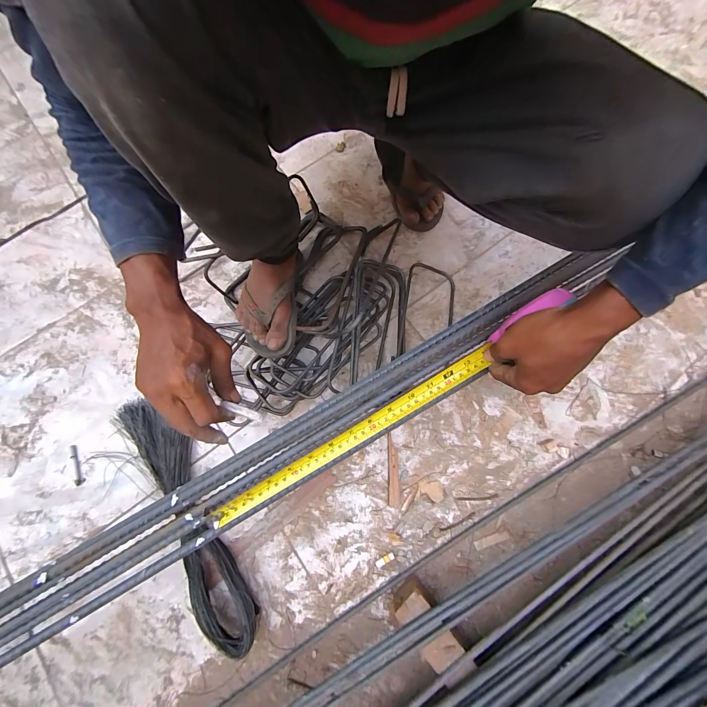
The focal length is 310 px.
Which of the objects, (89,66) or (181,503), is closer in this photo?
(89,66)

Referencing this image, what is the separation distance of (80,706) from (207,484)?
1.585ft

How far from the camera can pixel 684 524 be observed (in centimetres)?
43.0

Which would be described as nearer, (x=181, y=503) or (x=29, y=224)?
(x=181, y=503)

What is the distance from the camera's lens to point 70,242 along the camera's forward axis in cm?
66.0

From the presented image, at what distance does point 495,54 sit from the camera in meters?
0.28

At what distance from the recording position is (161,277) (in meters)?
0.29

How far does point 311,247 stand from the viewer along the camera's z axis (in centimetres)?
64.8

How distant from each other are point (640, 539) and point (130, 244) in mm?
733

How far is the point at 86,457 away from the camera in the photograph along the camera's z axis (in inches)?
21.40

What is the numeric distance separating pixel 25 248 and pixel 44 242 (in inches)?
1.47

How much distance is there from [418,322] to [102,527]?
66.3 centimetres

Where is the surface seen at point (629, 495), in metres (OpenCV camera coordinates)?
(0.404, 0.207, 0.449)

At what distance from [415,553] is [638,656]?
0.937 ft

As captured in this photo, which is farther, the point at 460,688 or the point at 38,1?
the point at 460,688

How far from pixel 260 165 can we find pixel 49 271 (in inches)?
25.95

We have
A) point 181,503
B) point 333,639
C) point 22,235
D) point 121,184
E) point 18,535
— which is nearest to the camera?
point 121,184

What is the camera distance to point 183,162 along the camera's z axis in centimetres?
22.4

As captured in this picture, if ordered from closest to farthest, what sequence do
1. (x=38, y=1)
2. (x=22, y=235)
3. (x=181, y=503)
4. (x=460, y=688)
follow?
(x=38, y=1), (x=181, y=503), (x=460, y=688), (x=22, y=235)

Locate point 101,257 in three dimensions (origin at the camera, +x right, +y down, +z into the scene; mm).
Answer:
(-528, -202, 644)

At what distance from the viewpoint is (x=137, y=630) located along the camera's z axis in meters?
0.48

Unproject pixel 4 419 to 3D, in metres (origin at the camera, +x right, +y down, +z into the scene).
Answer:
(-0.648, 0.122, 0.570)

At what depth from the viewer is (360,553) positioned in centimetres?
50.1
